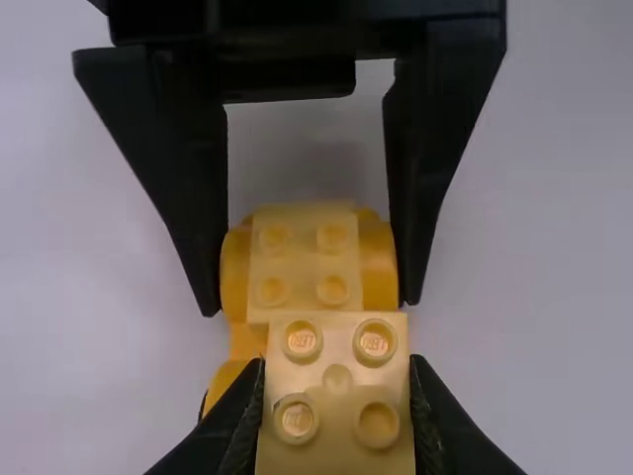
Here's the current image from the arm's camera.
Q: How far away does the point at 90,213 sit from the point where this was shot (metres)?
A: About 0.171 metres
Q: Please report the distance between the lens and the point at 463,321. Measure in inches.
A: About 5.6 inches
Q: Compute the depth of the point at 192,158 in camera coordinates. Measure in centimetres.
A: About 10.6 centimetres
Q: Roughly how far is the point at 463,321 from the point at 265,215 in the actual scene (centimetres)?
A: About 8.1 centimetres
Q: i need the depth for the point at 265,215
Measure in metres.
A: About 0.122 metres
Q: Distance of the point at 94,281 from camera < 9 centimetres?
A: No
